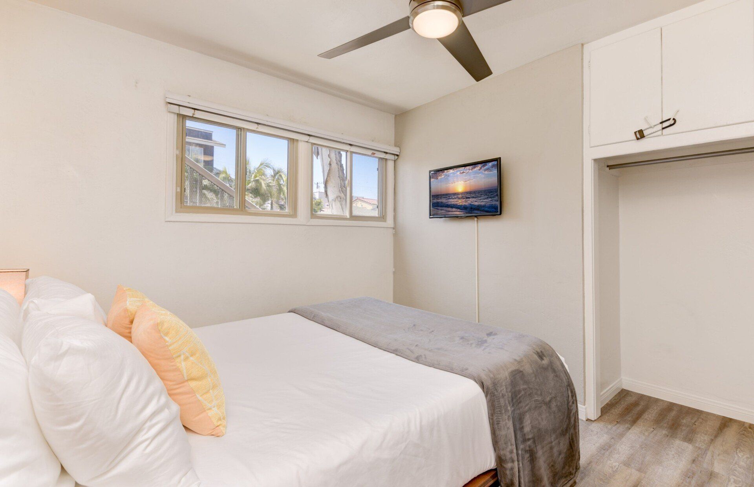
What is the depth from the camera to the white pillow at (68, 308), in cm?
122.6
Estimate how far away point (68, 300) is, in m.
1.572
